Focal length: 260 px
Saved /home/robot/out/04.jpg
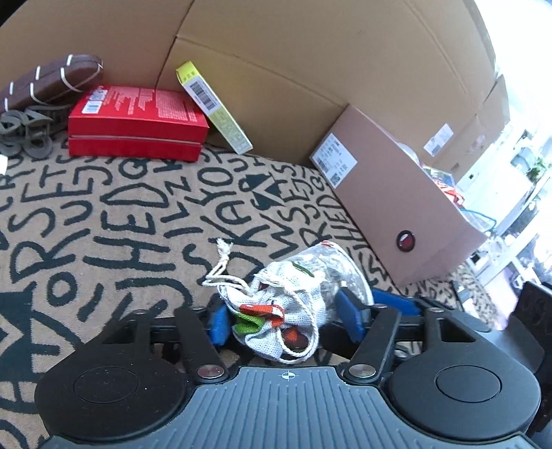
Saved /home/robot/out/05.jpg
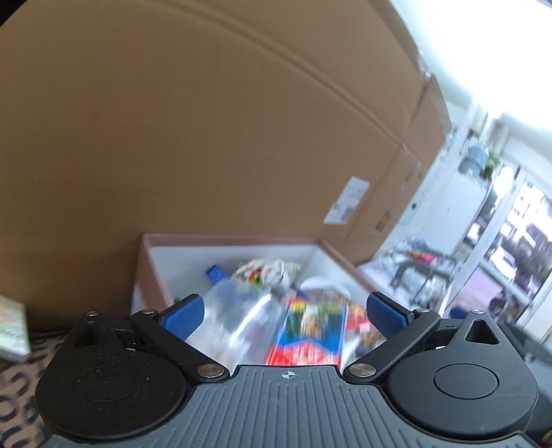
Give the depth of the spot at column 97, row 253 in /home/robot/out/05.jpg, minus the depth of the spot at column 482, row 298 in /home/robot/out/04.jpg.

-0.306 m

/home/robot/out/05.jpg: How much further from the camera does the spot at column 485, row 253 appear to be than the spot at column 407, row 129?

1.362 m

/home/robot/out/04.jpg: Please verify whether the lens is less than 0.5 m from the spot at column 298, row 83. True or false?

True

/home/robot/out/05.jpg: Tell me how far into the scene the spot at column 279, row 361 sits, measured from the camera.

0.191 m

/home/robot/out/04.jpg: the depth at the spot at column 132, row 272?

0.140 m

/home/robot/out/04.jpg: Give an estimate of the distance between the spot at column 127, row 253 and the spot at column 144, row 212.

0.044 m

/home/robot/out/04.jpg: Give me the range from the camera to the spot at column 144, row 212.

0.178 m

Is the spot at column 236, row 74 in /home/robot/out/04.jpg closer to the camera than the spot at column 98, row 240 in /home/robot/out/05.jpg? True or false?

False

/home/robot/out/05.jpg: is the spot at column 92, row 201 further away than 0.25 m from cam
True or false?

False

